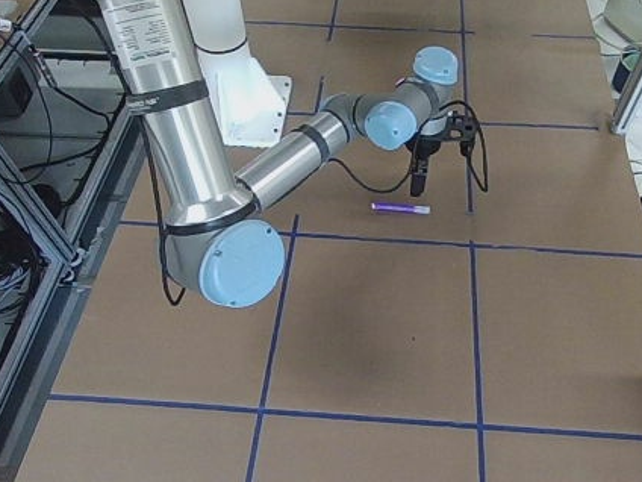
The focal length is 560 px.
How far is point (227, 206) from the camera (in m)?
0.688
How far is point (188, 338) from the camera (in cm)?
110.8
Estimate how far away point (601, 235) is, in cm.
125.9
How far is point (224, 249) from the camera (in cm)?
67.5
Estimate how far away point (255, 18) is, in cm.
172.4
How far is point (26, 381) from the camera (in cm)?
194.6
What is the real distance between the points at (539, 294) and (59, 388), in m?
0.957
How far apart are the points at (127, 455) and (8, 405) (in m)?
1.174
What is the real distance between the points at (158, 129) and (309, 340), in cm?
56.7
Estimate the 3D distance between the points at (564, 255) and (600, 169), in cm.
29.7
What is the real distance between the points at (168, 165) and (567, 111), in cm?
116.7
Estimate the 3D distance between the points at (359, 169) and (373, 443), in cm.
66.7
